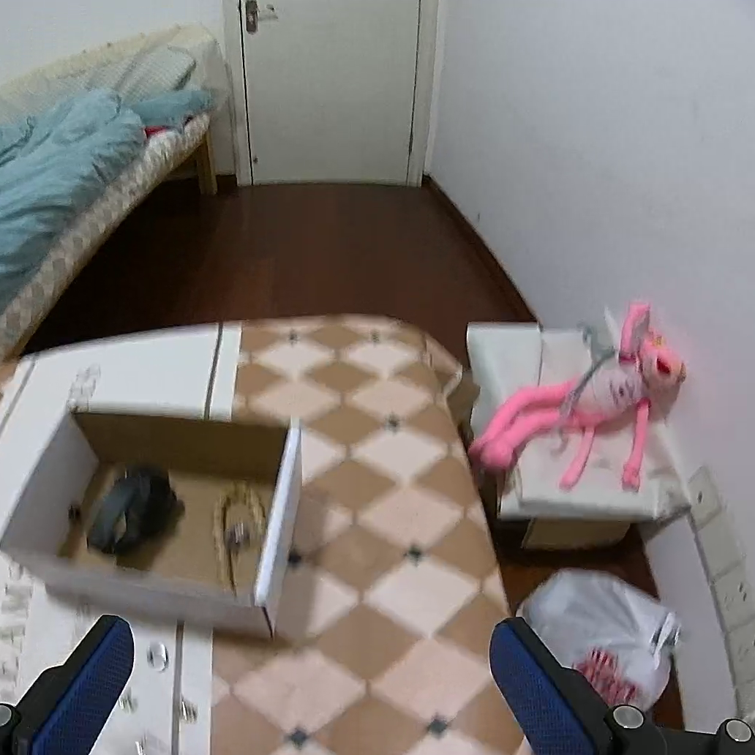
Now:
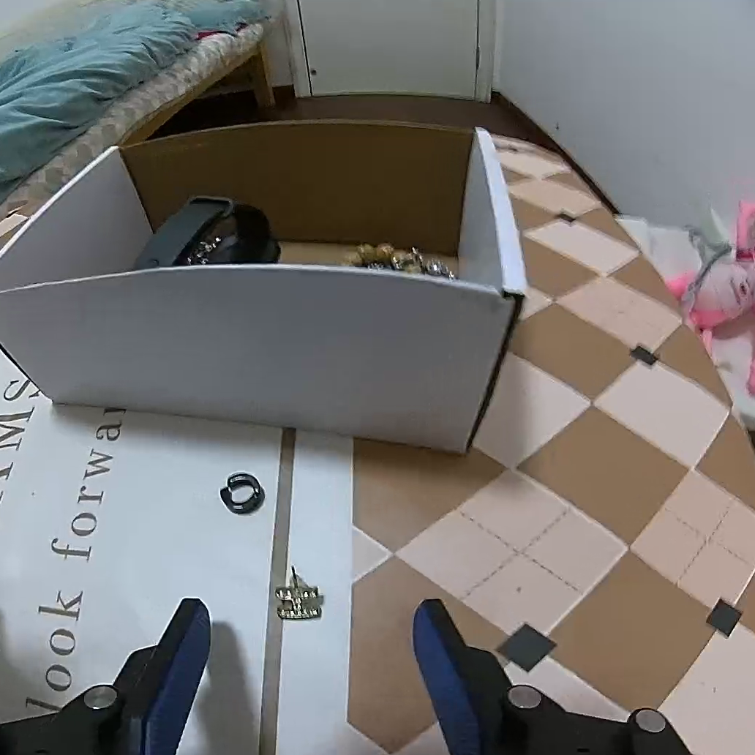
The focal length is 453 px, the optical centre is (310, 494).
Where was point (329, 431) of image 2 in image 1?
[200, 625]
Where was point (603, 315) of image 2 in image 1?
[394, 522]
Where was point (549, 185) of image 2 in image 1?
[391, 386]
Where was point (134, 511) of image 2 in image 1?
hidden
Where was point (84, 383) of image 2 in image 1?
[65, 583]
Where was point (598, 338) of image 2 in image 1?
[380, 546]
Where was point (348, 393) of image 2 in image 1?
[204, 615]
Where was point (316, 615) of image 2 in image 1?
[194, 722]
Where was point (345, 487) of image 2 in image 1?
[208, 654]
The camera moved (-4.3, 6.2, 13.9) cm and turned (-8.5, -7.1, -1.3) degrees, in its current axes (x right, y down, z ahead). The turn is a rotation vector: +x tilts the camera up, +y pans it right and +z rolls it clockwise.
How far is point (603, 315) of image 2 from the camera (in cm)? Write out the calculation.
Same point in image 1: (394, 522)
Lens distortion: too large to triangulate
Estimated depth ≈ 16.9 cm
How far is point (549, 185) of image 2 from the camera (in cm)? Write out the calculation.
Same point in image 1: (391, 386)
Lens distortion: too large to triangulate
Estimated depth ≈ 22.7 cm
